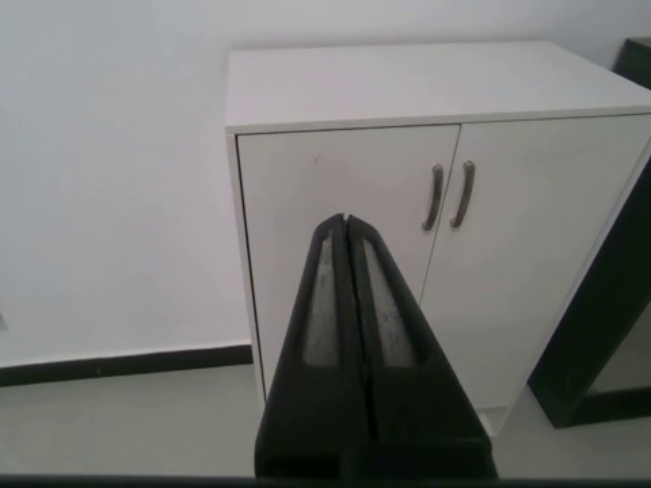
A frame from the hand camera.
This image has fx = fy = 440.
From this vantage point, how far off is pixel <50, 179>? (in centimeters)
about 70 cm
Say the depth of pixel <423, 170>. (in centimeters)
about 49 cm
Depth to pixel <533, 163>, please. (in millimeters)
about 514 mm
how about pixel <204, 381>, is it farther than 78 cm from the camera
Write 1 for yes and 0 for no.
1
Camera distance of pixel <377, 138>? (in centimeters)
about 46 cm
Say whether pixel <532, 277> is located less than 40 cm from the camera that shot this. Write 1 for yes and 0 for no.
0
